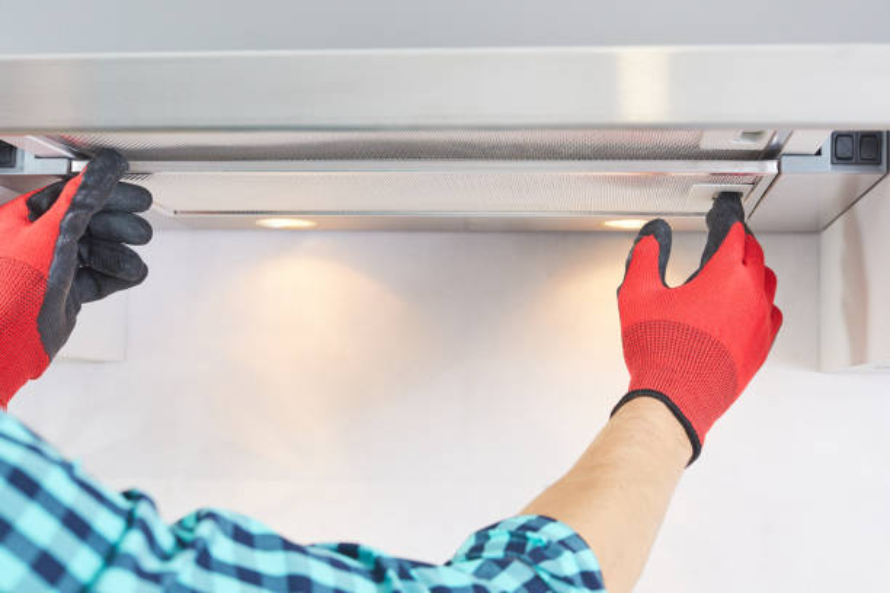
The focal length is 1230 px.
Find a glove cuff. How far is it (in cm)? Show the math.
Location: (672, 410)
Edge pixels: (628, 391), (700, 441)
Span in the image = √((700 - 628)² + (441 - 391)²) = 88 px
True span ≈ 6.1 cm
Depth = focal length × true span / span in the image = 1230 × 6.1 / 88 = 85.3 cm
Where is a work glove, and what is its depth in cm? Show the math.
Location: (697, 320)
Edge pixels: (691, 462), (726, 192)
Span in the image = √((726 - 691)² + (462 - 192)²) = 272 px
True span ≈ 20.2 cm
Depth = focal length × true span / span in the image = 1230 × 20.2 / 272 = 91.3 cm
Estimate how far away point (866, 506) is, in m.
1.106
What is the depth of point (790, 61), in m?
0.793
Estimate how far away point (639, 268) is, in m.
0.951
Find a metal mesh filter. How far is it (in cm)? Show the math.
Location: (415, 147)
Edge pixels: (60, 141), (758, 153)
Span in the image = √((758 - 60)² + (153 - 141)²) = 698 px
True span ≈ 50.5 cm
Depth = focal length × true span / span in the image = 1230 × 50.5 / 698 = 89.0 cm
